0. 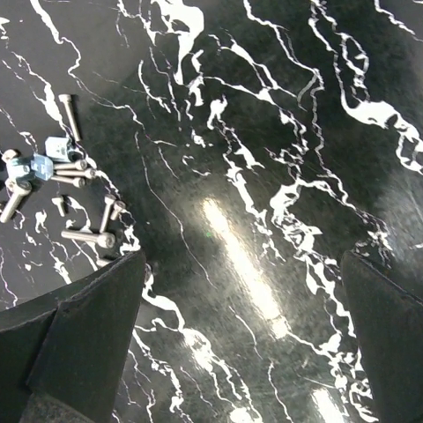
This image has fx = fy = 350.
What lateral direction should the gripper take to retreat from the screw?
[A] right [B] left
A
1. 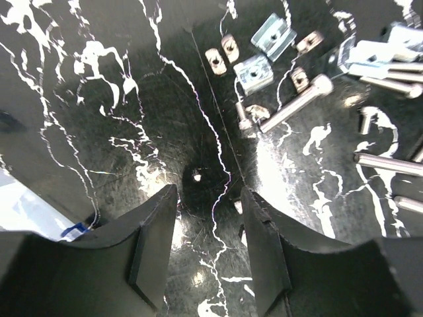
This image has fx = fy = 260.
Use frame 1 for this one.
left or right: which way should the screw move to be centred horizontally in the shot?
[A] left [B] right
A
